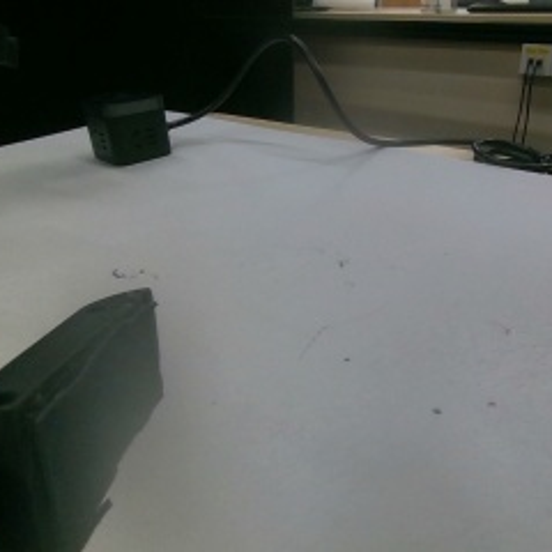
Operator: What's the grasp width for the small black cube-shaped power block?
Robot: I'd say 6.7 centimeters.
Operator: the depth at the small black cube-shaped power block?
Robot: The camera is 45.6 centimeters from the small black cube-shaped power block.
